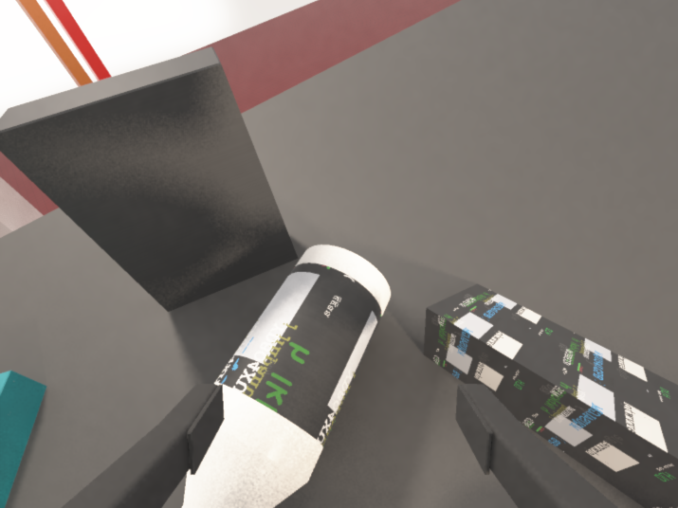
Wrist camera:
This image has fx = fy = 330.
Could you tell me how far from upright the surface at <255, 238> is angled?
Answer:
~0 degrees
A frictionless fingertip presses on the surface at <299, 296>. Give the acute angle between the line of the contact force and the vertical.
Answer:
~7 degrees
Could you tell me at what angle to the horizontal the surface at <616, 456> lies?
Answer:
~90 degrees
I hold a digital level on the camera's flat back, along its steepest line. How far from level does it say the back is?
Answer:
~42 degrees
